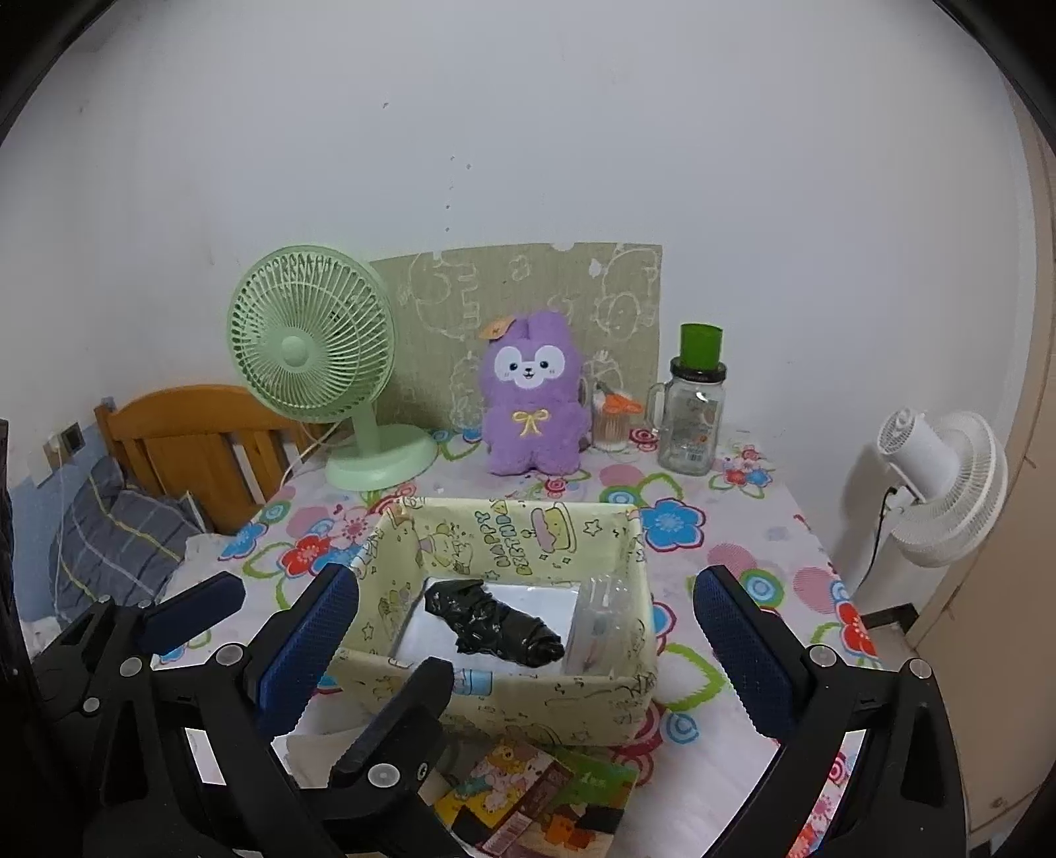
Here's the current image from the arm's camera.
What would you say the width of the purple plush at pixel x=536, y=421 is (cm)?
12.3
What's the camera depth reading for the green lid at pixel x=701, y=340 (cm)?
42.5
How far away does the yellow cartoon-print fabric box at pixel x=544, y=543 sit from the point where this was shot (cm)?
31.6
